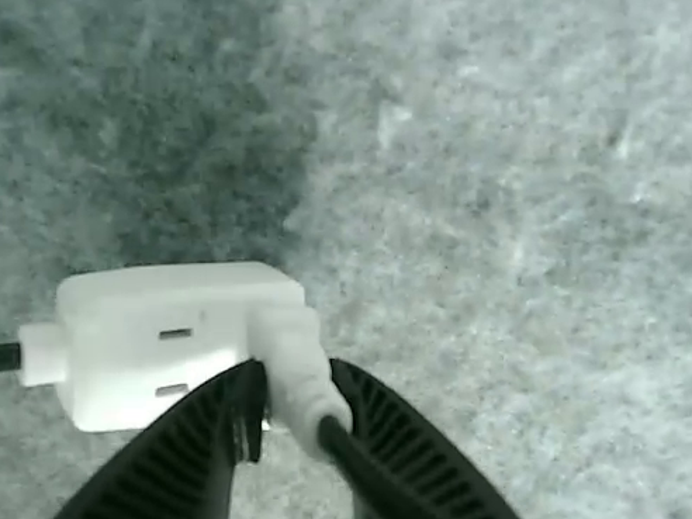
Which one's further back, point (498, 124) or point (446, 452)?
point (498, 124)
Need depth of point (376, 104) from the camera.
roughly 0.164 meters
So is point (568, 142) further from the camera than 0.1 meters, would you say?
yes
I'm wondering how far point (519, 116) is from point (207, 452).
roughly 0.115 meters
What's the camera depth reading for point (207, 452)?
roughly 0.101 meters
How far do you reckon point (376, 104) is from point (568, 142)?
roughly 0.052 meters
